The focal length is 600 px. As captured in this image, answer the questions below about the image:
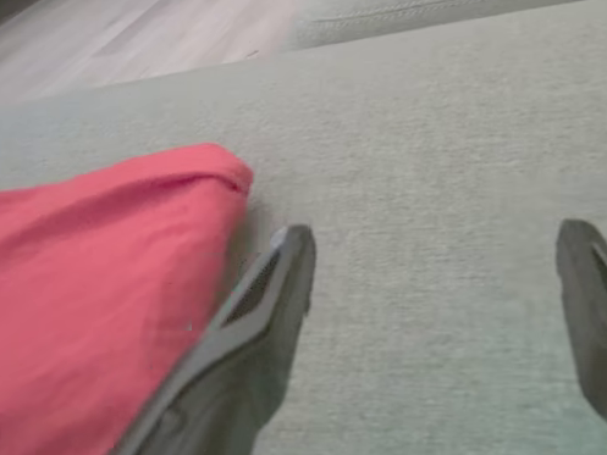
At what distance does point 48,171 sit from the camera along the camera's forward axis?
1.129ft

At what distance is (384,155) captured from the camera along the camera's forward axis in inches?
9.75

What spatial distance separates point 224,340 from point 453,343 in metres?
0.098

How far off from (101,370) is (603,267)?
14.0 cm

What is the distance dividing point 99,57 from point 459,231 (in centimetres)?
175.4

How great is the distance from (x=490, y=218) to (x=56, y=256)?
0.148m

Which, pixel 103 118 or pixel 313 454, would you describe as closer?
pixel 313 454

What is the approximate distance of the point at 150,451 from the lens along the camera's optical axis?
71mm

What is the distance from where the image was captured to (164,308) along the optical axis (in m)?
0.190

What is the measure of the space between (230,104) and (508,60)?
0.504 ft

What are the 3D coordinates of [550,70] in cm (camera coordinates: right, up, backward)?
(11.3, 7.3, -26.1)

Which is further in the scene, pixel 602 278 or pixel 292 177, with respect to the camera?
pixel 292 177

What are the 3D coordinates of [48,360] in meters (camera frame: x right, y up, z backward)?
(-0.070, -0.037, -0.188)

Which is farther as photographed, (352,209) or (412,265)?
(352,209)

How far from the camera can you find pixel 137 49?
175.1 centimetres

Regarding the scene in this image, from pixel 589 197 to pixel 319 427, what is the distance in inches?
4.44

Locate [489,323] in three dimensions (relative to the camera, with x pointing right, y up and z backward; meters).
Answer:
(0.053, -0.028, -0.168)

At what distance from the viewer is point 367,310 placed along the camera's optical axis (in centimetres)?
18.9

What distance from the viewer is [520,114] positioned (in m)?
0.239

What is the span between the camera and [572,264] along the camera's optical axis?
0.298 feet

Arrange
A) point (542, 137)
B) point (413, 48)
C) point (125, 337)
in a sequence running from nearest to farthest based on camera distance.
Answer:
point (125, 337)
point (542, 137)
point (413, 48)

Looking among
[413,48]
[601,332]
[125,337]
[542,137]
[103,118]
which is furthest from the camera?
[103,118]

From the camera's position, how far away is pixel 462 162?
226 millimetres
